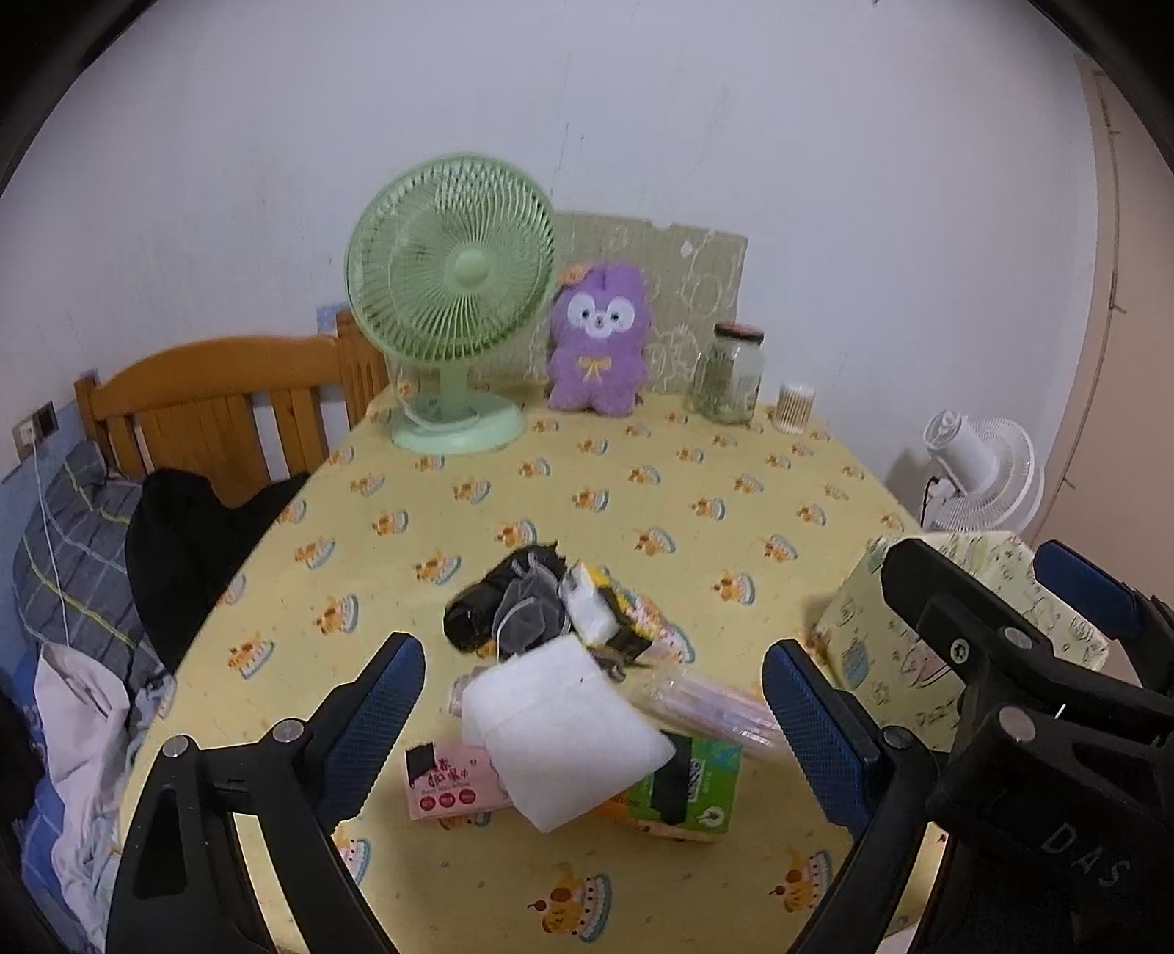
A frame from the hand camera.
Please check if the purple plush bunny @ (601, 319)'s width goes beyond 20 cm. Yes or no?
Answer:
no
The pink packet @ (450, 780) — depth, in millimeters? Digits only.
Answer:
192
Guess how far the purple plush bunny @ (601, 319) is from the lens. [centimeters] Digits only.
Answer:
56.6
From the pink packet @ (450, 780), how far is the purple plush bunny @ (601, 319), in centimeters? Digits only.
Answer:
54.9
